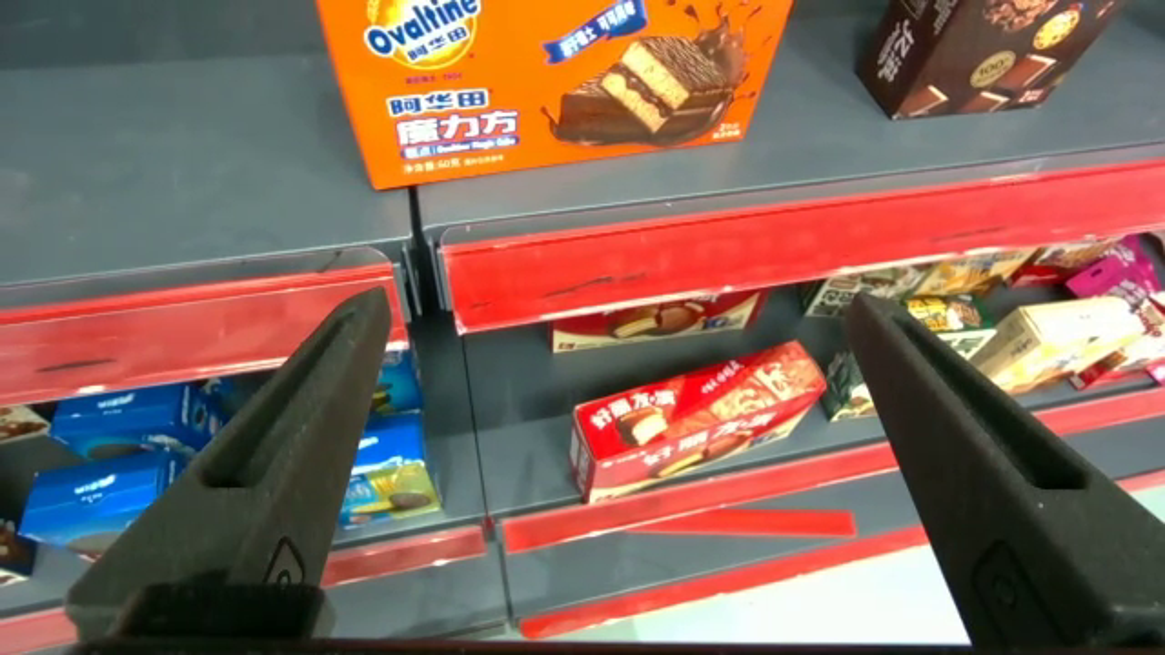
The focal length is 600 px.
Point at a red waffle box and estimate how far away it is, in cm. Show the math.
Position in the image: (685, 421)
Endpoints: (571, 458), (824, 382)
Size in the image = sqrt((824 - 571)^2 + (458 - 382)^2) = 264 px
Actual size ≈ 25.5 cm
Depth = focal length * actual size / size in the image = 600 * 25.5 / 264 = 58.0 cm
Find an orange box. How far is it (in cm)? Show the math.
Position in the image: (496, 84)
Endpoints: (344, 94), (758, 94)
Size in the image = 758 - 344 = 414 px
Actual size ≈ 17.3 cm
Depth = focal length * actual size / size in the image = 600 * 17.3 / 414 = 25.1 cm
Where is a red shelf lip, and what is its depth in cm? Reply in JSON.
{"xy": [758, 246], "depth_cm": 27.6}
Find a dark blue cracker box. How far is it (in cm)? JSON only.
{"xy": [159, 417], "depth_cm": 47.4}
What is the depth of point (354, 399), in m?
0.100
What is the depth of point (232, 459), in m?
0.077
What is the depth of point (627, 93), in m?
0.247
